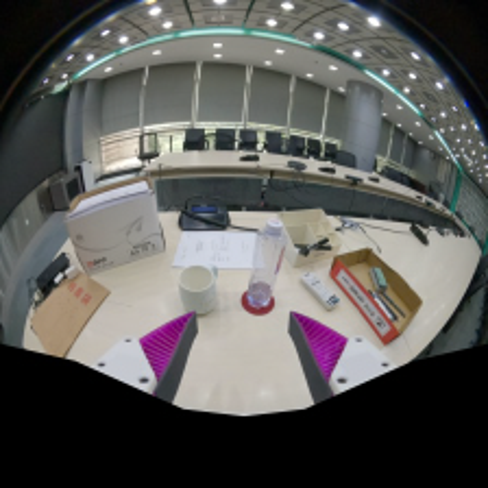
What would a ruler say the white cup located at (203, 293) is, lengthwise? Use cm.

10.9

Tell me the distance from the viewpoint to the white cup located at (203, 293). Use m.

0.390

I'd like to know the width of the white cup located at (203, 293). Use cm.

7.6

